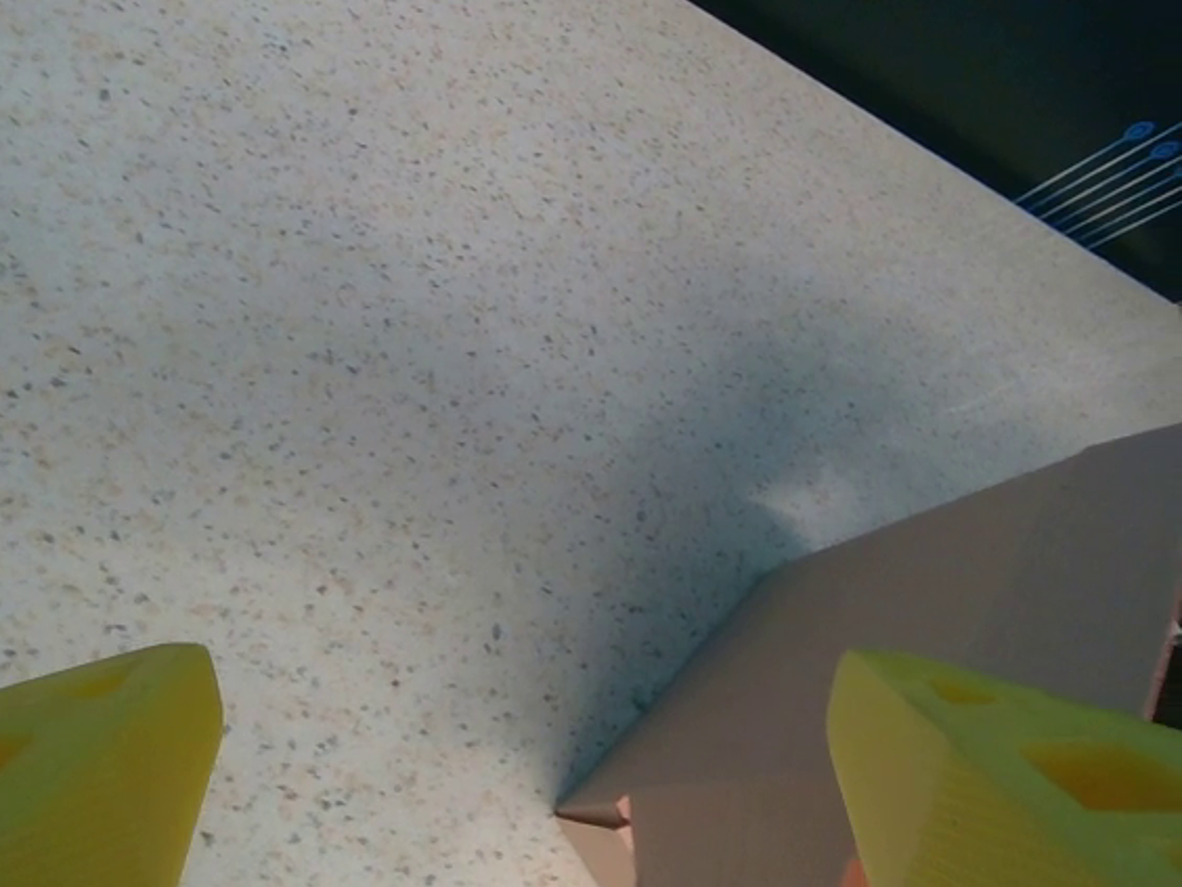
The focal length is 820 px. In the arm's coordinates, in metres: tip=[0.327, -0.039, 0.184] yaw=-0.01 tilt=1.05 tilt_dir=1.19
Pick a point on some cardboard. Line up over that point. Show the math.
Cardboard: at (1036, 579)
Going straight down, the gripper lands at: (196, 752)
Offset right in the image ≈ 0.160 m
Offset up in the image ≈ 0.038 m
Image right, in the arm's axes = (cos(yaw), sin(yaw)) = (cos(-0.01), sin(-0.01)) = (1.000, -0.010)
Image up, in the arm's axes = (-sin(yaw), cos(yaw)) = (0.010, 1.000)
Move = offset right × image right + offset up × image up = 0.160 × (1.000, -0.010) + 0.038 × (0.010, 1.000) = (0.160, 0.036) m
New position = tip + move = (0.327, -0.039) + (0.160, 0.036) = (0.487, -0.003) m
Distance to move = √(0.160² + 0.036²) = 0.164 m
Lined up already (within 0.02 m)? 0.164 ≥ 0.02, so no
